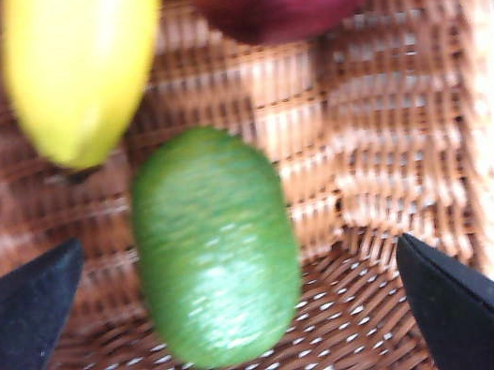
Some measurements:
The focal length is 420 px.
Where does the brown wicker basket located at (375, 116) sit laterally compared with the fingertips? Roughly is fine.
right by 2 inches
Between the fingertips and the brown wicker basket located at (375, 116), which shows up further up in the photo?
the brown wicker basket located at (375, 116)
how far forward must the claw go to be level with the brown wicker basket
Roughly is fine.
2 inches
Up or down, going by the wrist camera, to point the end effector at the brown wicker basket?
up
